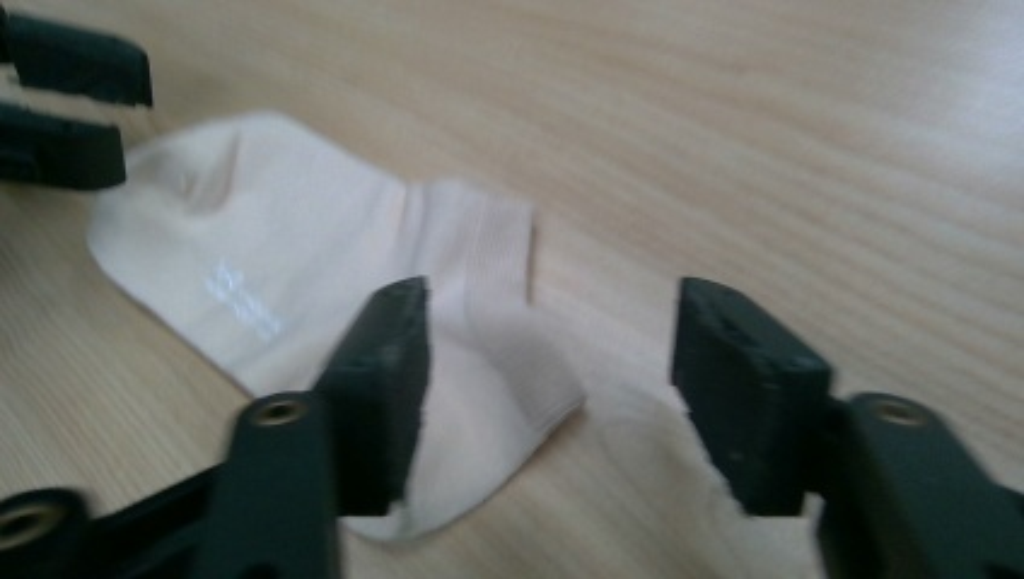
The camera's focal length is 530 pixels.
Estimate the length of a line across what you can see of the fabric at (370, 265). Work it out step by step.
True span ≈ 9.0 cm
Edge pixels: (244, 388), (458, 182)
Apparent span = sqrt((458 - 244)^2 + (388 - 182)^2) = 297 px
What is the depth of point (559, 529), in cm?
12.2
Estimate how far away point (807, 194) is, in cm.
15.1
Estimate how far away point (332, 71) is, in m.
0.218
